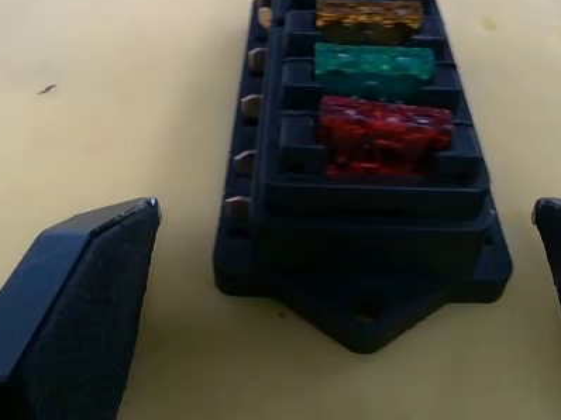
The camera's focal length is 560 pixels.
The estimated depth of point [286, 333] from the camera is 3.8 in.
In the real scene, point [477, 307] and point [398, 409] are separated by 1.0 in, point to point.
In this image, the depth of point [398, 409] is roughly 3.5 in.
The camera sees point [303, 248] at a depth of 3.5 in.
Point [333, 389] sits 3.5 in from the camera.
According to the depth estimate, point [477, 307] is 3.9 in from the camera.
